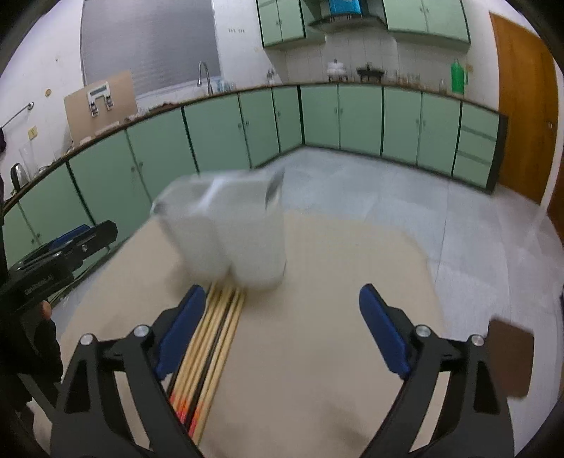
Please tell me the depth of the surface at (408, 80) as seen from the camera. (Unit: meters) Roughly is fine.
About 1.35 meters from the camera.
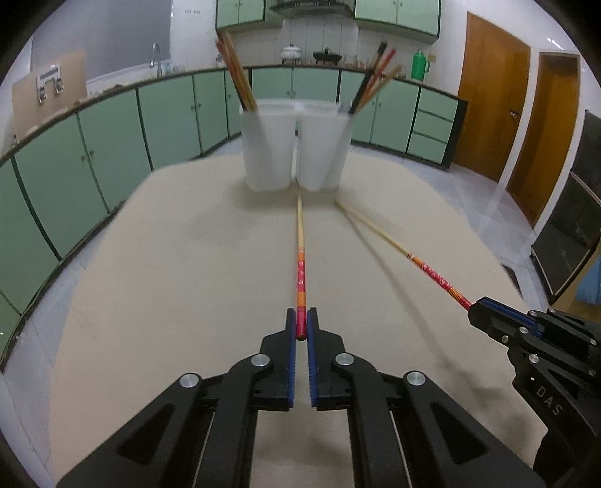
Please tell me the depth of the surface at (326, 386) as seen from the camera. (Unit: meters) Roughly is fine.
About 0.07 meters from the camera.
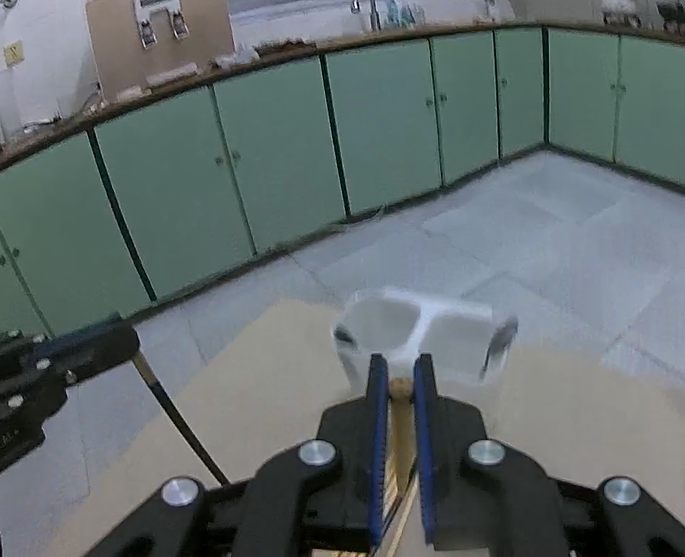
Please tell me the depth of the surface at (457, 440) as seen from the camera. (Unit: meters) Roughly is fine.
About 0.08 meters from the camera.
